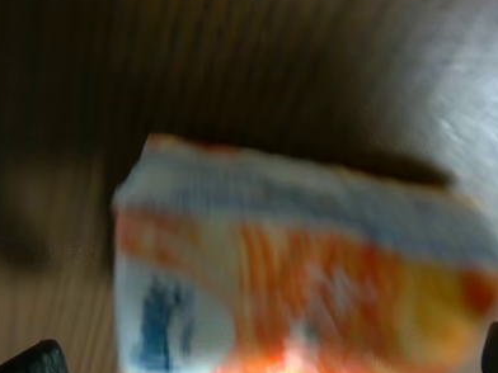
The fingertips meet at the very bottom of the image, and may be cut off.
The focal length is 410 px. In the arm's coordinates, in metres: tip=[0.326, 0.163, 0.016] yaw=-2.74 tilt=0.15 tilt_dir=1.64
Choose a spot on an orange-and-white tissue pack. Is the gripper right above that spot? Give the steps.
Orange-and-white tissue pack: pixel (313, 277)
Going straight down, the gripper lands at: (270, 290)
Offset right in the image ≈ 0.009 m
Offset up in the image ≈ 0.027 m
Image right, in the arm's axes = (cos(yaw), sin(yaw)) = (cos(-2.74), sin(-2.74)) = (-0.920, -0.391)
Image up, in the arm's axes = (-sin(yaw), cos(yaw)) = (0.391, -0.920)
Move = offset right × image right + offset up × image up = 0.009 × (-0.920, -0.391) + 0.027 × (0.391, -0.920) = (0.002, -0.028) m
Goal = tip + move = (0.326, 0.163) + (0.002, -0.028) = (0.328, 0.135) m
Length of the move = √(0.002² + (-0.028)²) = 0.028 m
Lined up (within 0.02 m)? 0.028 ≥ 0.02, so no
